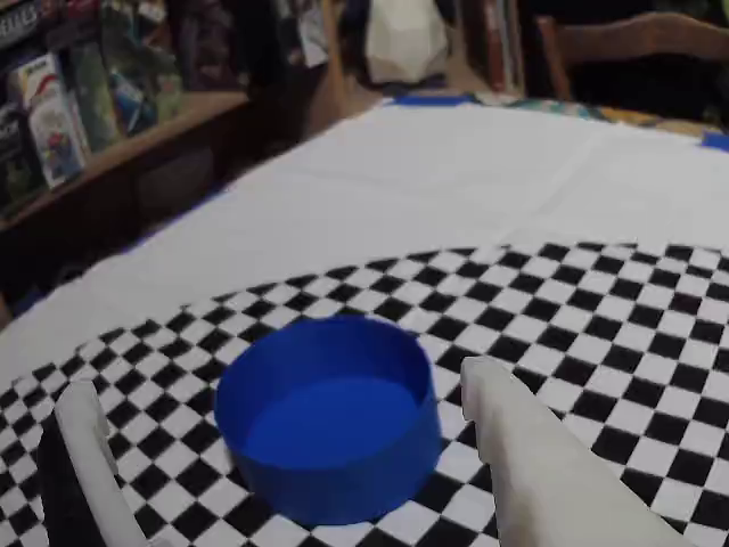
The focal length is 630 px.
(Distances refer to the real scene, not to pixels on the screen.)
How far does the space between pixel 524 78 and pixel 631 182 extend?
851 mm

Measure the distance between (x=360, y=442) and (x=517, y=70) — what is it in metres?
1.11

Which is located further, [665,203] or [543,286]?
[665,203]

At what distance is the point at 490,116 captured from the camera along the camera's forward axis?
0.66 metres

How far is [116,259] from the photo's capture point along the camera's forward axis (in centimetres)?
49.9

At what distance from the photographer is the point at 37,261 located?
3.348 feet

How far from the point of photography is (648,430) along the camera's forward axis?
0.880 ft

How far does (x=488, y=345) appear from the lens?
34.0 centimetres

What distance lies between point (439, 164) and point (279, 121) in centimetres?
89.1

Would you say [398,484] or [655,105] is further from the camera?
[655,105]

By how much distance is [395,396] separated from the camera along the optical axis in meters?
0.32

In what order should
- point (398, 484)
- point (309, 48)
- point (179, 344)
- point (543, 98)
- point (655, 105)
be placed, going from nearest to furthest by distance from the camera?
point (398, 484) < point (179, 344) < point (655, 105) < point (309, 48) < point (543, 98)

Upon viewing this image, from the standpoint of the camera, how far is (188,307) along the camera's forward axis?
0.41 metres

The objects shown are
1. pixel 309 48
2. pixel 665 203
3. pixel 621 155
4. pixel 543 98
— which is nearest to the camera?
pixel 665 203

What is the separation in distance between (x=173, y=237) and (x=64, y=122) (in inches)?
17.80

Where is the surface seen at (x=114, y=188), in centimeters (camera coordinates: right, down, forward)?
(-61.9, -16.7, 117.0)

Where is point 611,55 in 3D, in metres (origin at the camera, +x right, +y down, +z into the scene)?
(0.264, -0.279, 0.739)

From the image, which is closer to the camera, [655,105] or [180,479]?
[180,479]

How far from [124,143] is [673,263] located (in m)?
0.88

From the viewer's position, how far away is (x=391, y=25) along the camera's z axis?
1232mm

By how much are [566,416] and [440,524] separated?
84 mm

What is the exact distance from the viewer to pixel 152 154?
1.22 metres

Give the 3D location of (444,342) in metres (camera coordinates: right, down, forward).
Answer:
(0.020, 0.041, 0.348)
